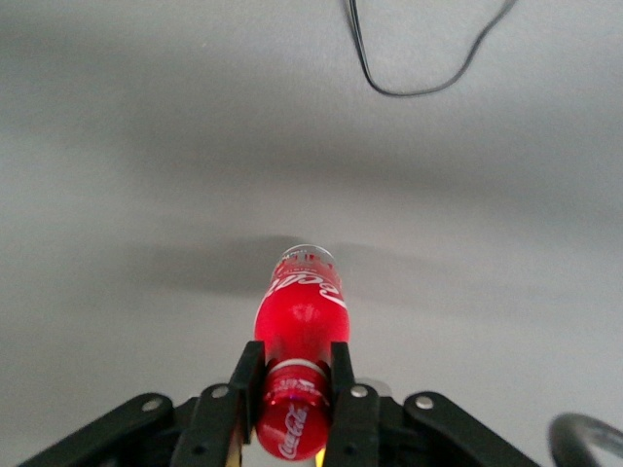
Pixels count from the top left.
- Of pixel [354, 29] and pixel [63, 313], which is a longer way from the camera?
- Pixel [63, 313].
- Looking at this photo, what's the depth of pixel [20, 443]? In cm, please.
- 39.0 centimetres.
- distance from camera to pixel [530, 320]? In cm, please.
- 38.6 centimetres.
